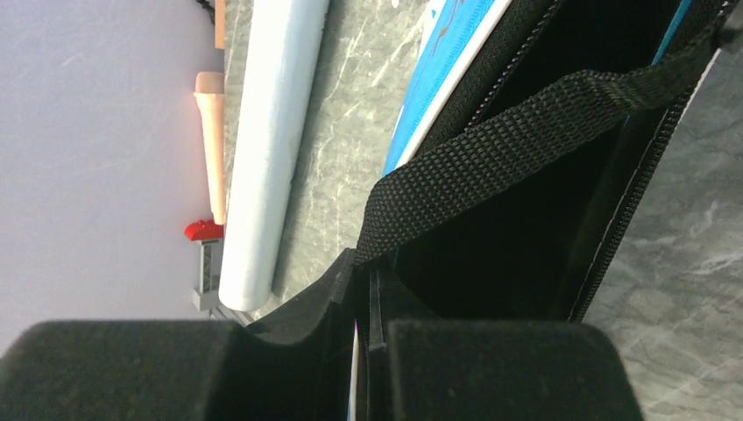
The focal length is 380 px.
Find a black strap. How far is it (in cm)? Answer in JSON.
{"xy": [493, 155], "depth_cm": 9.7}
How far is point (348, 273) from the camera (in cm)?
11.3
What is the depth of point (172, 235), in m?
0.608
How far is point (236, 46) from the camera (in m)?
0.503
